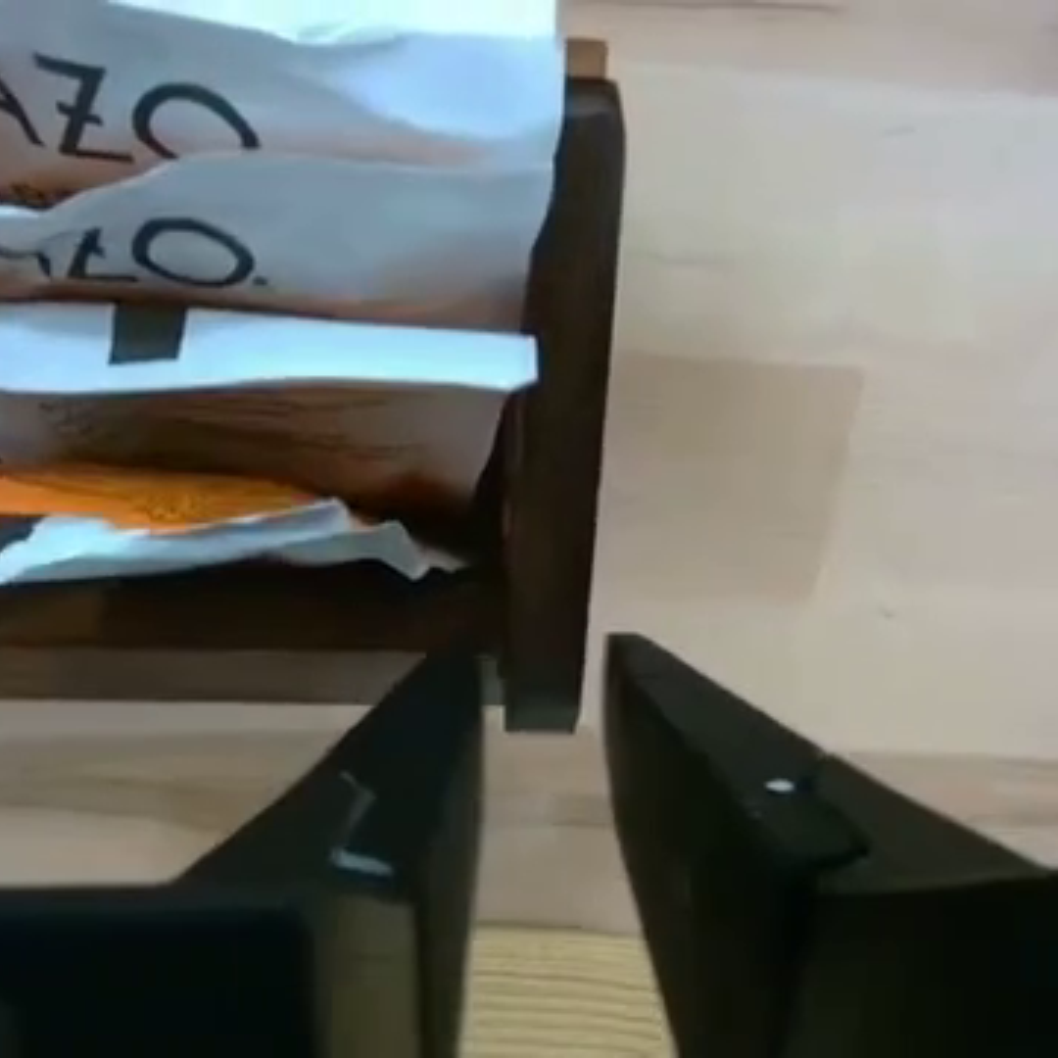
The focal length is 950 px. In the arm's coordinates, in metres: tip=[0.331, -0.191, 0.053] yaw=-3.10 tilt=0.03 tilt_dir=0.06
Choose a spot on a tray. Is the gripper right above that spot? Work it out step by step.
Tray: at (559, 383)
Going straight down, the gripper lands at: (555, 652)
Offset right in the image ≈ -0.001 m
Offset up in the image ≈ 0.034 m
Image right, in the arm's axes = (cos(yaw), sin(yaw)) = (cos(-3.10), sin(-3.10)) = (-0.999, -0.042)
Image up, in the arm's axes = (-sin(yaw), cos(yaw)) = (0.042, -0.999)
Move = offset right * image right + offset up * image up = -0.001 * (-0.999, -0.042) + 0.034 * (0.042, -0.999) = (0.002, -0.034) m
New position = tip + move = (0.331, -0.191) + (0.002, -0.034) = (0.333, -0.225) m
Length of the move = sqrt(0.002^2 + (-0.034)^2) = 0.034 m
Lined up (within 0.02 m)? 0.034 >= 0.02, so no
